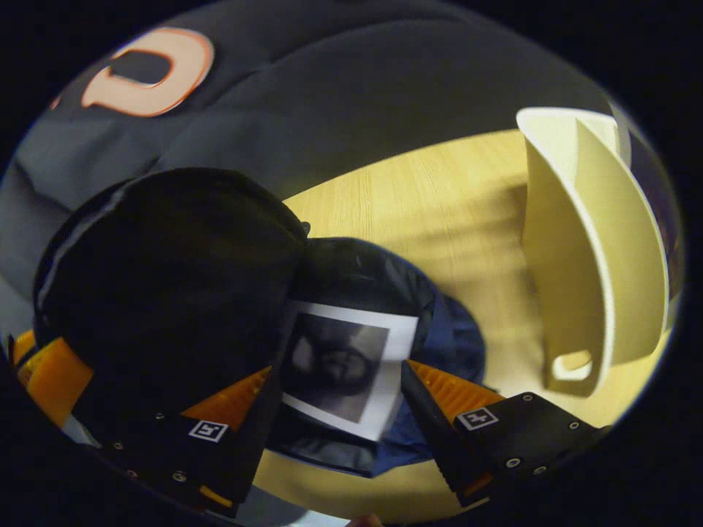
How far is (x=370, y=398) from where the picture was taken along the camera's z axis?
212mm

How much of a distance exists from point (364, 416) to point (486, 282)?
23.0 centimetres

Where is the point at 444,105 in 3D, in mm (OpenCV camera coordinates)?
(166, -300, 289)

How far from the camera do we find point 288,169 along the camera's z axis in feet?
1.531

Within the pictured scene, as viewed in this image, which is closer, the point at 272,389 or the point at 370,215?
the point at 272,389

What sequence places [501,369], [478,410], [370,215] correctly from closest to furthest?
[478,410], [501,369], [370,215]

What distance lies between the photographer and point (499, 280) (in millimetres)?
255

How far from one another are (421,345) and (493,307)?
113mm

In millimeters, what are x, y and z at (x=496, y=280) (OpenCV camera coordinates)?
(184, 23, 258)

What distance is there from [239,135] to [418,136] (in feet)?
1.104

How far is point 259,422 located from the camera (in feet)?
0.272

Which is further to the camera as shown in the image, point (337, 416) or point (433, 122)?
point (433, 122)

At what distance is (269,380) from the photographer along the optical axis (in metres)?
0.119

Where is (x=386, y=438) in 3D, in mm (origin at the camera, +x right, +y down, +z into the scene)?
(46, 218, 192)

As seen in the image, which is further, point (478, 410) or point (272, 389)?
point (272, 389)

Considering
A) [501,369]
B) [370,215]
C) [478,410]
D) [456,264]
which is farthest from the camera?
[370,215]

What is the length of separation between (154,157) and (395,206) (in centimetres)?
53.0

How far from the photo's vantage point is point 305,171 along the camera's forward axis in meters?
0.484

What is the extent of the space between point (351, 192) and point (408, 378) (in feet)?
1.376

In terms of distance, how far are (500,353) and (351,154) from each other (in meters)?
0.458

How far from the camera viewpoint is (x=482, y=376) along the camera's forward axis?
0.645 feet

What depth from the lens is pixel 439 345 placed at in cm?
20.4

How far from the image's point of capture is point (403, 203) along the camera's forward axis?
390mm
